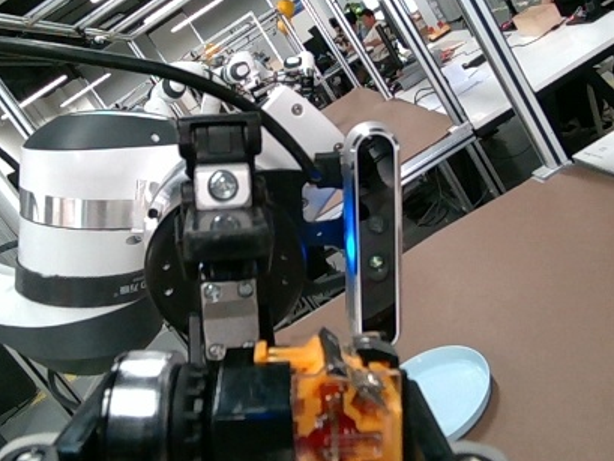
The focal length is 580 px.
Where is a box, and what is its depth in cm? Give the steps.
Position in the image: (536, 18)
Edges: (519, 29), (558, 10)
Span in pixels = √((558 - 519)² + (29 - 10)²) = 43 px
Actual span ≈ 18.4 cm
Depth = focal length · actual span / span in pixels = 580 · 18.4 / 43 = 248.2 cm
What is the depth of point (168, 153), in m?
0.309
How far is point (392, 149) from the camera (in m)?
0.199
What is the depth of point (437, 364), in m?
0.842
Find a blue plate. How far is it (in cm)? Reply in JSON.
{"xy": [454, 376], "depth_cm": 80.0}
